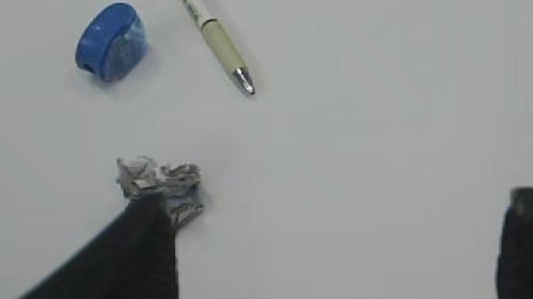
Operator: I'm curious how wide the blue pencil sharpener is.
Robot: around 3.8 cm
Operator: Depth of the blue pencil sharpener from the viewer?
Robot: around 37.1 cm
